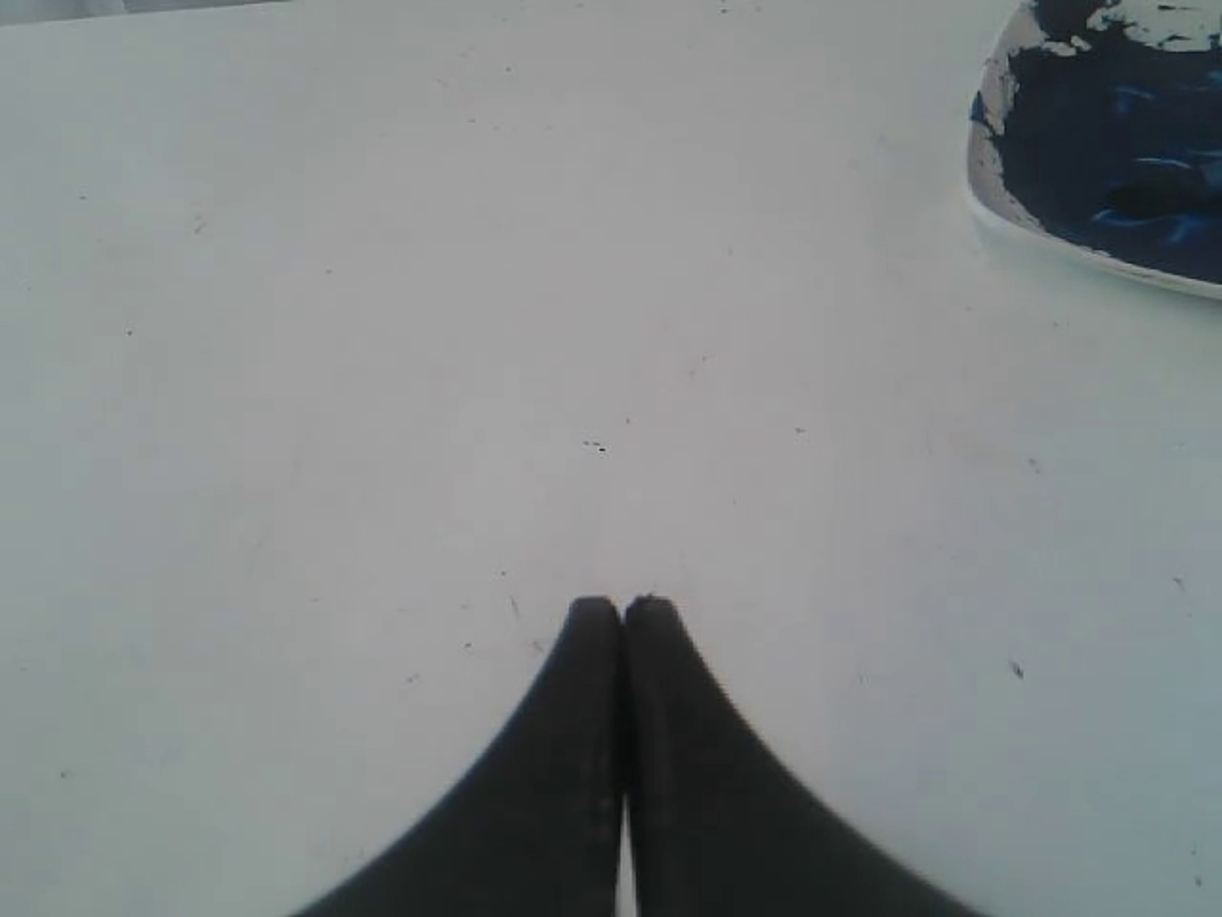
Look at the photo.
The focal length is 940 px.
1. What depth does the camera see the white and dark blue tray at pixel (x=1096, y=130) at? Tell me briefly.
Somewhere near 0.436 meters.
